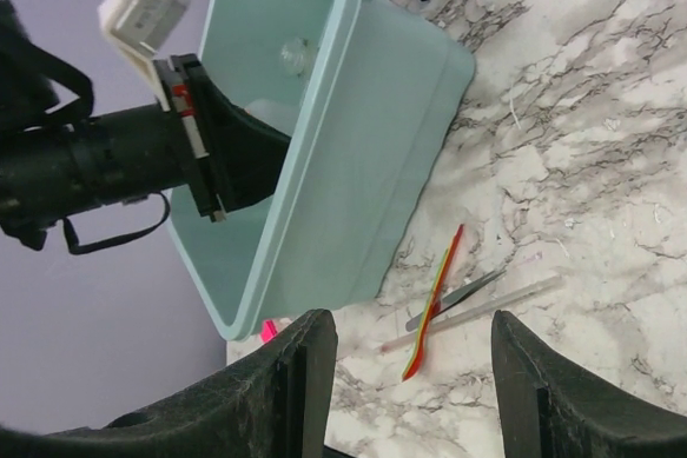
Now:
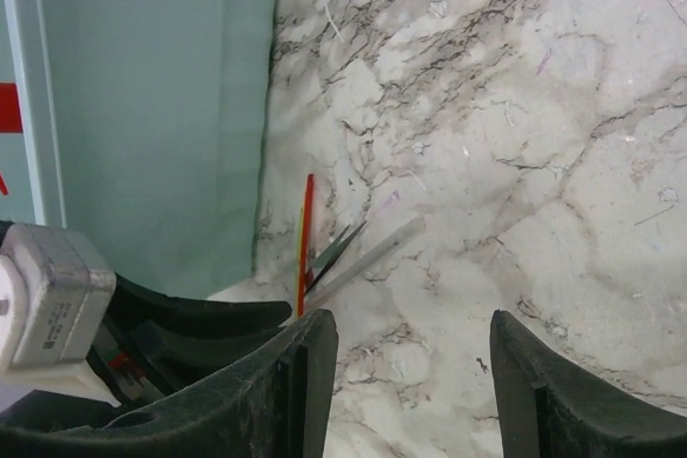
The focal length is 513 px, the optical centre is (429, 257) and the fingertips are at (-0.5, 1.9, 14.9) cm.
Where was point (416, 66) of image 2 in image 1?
[582, 161]
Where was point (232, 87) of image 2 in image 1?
[418, 147]
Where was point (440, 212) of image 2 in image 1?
[578, 276]
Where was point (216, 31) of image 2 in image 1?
[424, 103]
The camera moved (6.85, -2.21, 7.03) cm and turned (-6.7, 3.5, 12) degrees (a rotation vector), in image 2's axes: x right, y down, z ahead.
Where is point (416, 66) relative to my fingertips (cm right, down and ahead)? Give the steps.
In image 1: (582, 161)
Lens distortion: small
With the camera's turn undone = (582, 161) rotated by (6.7, -3.5, -12) degrees = (523, 72)
Disparity in x = 523 - 416 = 107 px
Pixels from centre = 523 - 429 = 94 px
Depth = (focal length * move right - pixels from centre * move ahead) / disparity = (513 * 6.85 - 94 * 7.03) / 107 = (3514.05 - 660.82) / 107 = 2853.23 / 107 = 26.7 cm
Right of the camera = (x - centre x) * depth / focal length = (416 - 429) * 26.7 / 513 = -0.7 cm
Down from the camera = (y - centre y) * depth / focal length = (66 - 257) * 26.7 / 513 = -9.9 cm
Offset = (right, down, depth) - fingertips = (-0.7, -9.9, 26.7) - (-0.5, 1.9, 14.9) = (-0.2, -11.8, 11.8) cm
Between the fingers? no
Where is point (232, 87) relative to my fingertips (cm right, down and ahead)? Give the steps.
In image 1: (418, 147)
Lens distortion: small
With the camera's turn undone = (418, 147) rotated by (6.7, -3.5, -12) degrees = (356, 90)
Disparity in x = 356 - 232 = 124 px
Pixels from centre = 356 - 429 = -73 px
Depth = (focal length * move right - pixels from centre * move ahead) / disparity = (513 * 6.85 - (-73) * 7.03) / 124 = (3514.05 - (-513.19)) / 124 = 4027.24 / 124 = 32.5 cm
Right of the camera = (x - centre x) * depth / focal length = (232 - 429) * 32.5 / 513 = -12.5 cm
Down from the camera = (y - centre y) * depth / focal length = (87 - 257) * 32.5 / 513 = -10.8 cm
Offset = (right, down, depth) - fingertips = (-12.5, -10.8, 32.5) - (-0.5, 1.9, 14.9) = (-12.0, -12.7, 17.6) cm
Between the fingers? no
